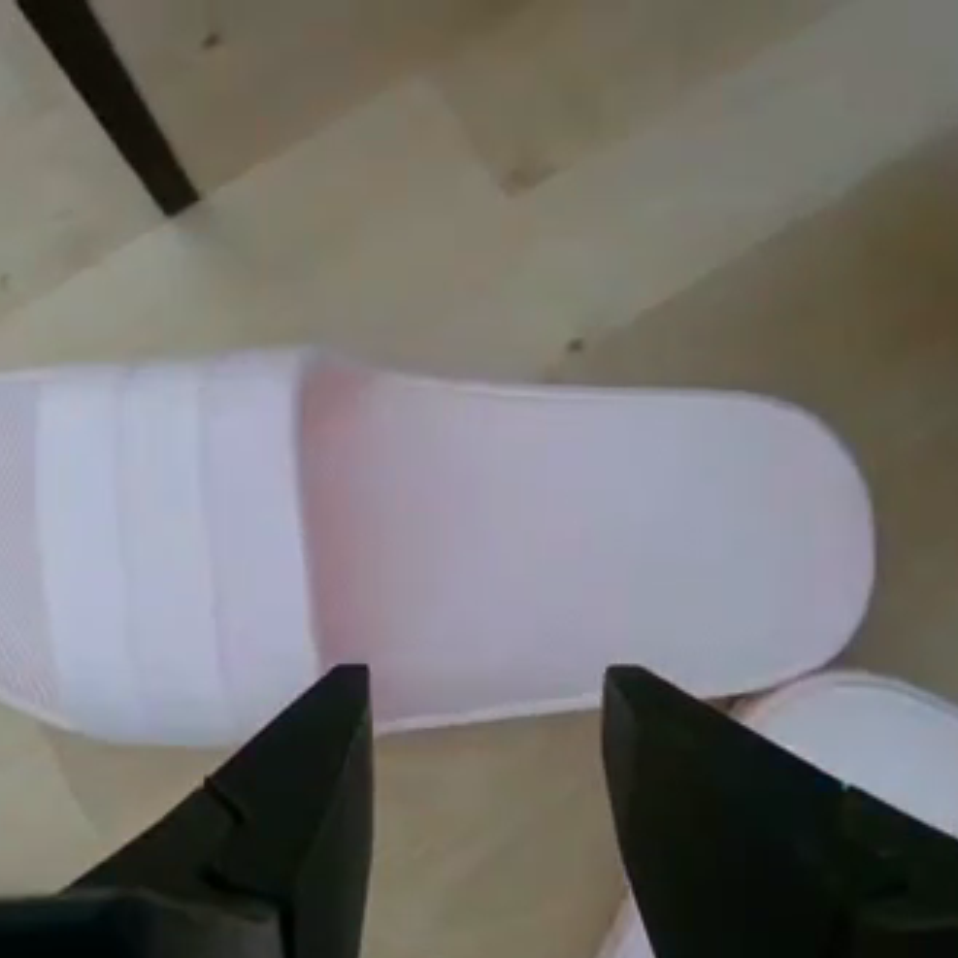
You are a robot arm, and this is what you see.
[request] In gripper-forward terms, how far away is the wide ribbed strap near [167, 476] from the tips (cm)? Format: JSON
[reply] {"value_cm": 10.1}
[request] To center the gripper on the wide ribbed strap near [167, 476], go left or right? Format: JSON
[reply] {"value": "left"}
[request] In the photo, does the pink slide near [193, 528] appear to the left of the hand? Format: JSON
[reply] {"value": true}
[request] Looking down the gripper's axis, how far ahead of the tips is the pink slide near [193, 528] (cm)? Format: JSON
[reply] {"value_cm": 9.6}
